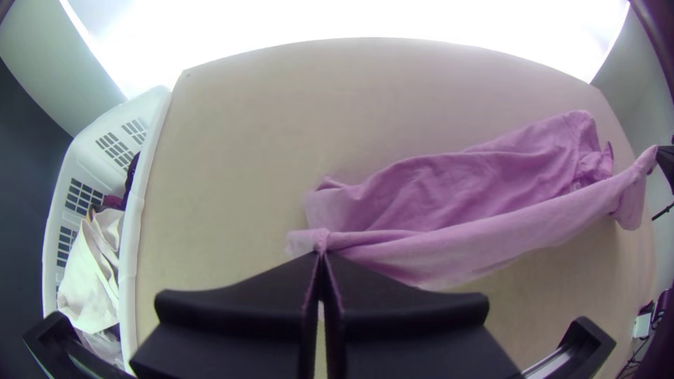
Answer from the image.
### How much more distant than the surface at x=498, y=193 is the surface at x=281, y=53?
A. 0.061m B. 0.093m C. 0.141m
C

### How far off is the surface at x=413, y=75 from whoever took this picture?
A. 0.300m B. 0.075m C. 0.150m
A

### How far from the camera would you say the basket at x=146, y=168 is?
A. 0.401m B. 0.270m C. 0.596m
B

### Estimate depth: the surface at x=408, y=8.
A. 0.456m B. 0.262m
A

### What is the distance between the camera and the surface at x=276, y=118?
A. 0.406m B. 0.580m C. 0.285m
C

